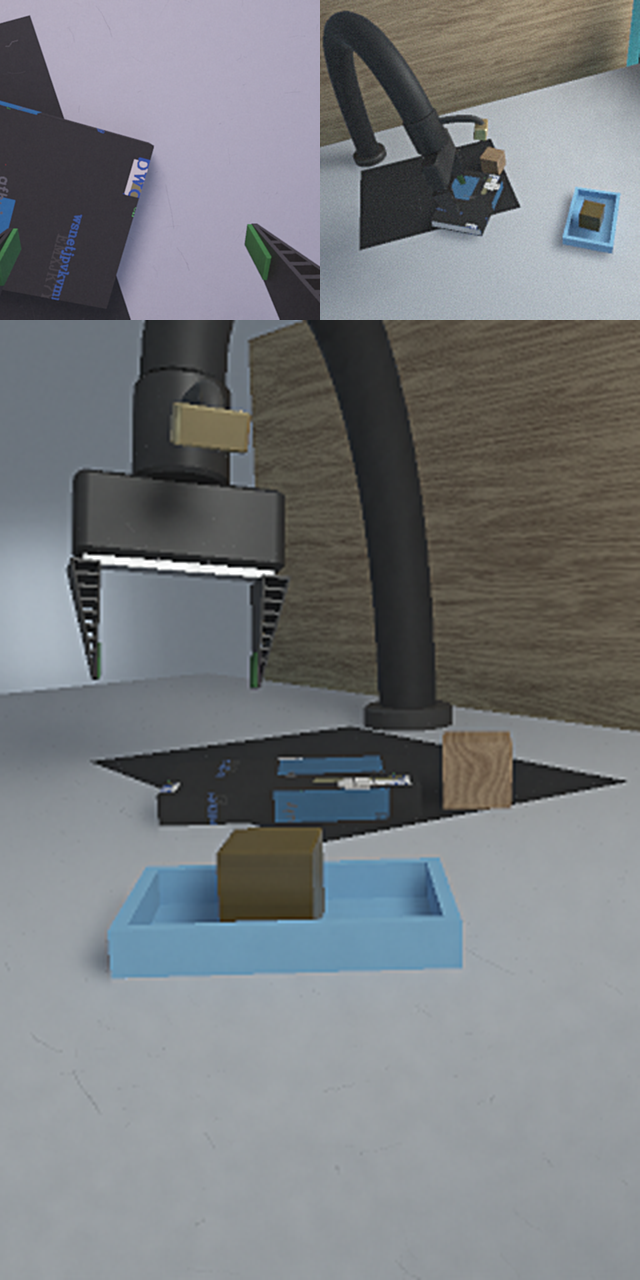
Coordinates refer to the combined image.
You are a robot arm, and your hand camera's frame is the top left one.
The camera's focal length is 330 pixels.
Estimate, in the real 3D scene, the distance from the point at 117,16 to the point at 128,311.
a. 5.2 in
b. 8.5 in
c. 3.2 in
b
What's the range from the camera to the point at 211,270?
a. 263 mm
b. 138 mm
a
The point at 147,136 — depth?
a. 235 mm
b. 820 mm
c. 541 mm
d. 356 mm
a
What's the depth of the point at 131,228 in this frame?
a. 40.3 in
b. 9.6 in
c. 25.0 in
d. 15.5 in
b
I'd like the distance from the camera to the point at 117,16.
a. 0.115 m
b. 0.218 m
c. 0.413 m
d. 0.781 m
b
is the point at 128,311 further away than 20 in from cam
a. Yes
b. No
b
